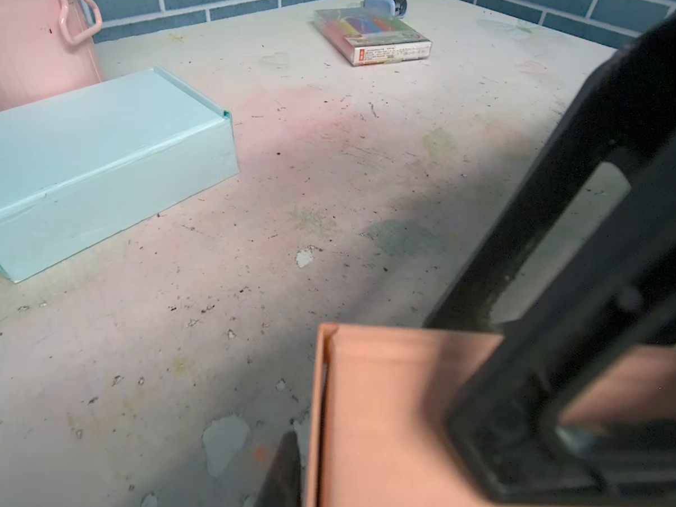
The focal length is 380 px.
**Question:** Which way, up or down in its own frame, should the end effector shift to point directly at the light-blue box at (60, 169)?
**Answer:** Up

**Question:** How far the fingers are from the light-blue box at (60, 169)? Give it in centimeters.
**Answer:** Approx. 20.1 centimetres

